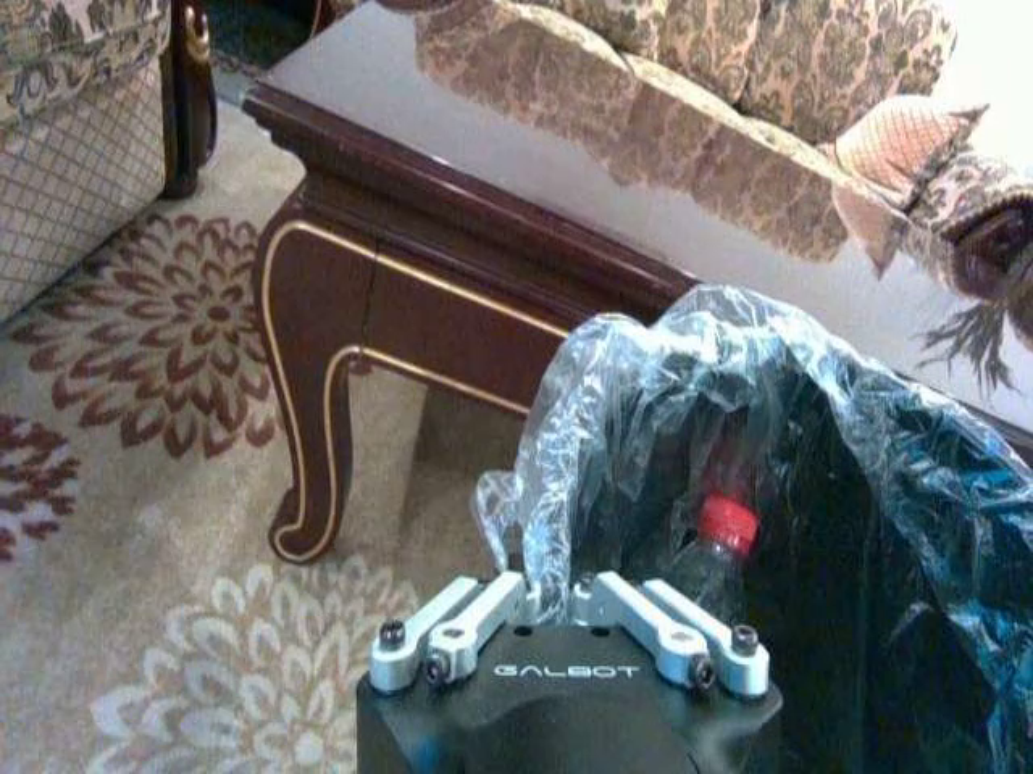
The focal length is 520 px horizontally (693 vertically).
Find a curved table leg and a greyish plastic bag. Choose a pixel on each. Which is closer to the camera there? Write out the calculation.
Curved table leg: pixel (313, 274), depth ≈ 54.8 cm
Greyish plastic bag: pixel (891, 565), depth ≈ 23.7 cm
Comparison: 23.7 < 54.8
Closer: greyish plastic bag
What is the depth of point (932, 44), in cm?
202.7
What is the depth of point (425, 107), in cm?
55.9
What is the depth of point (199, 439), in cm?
82.0
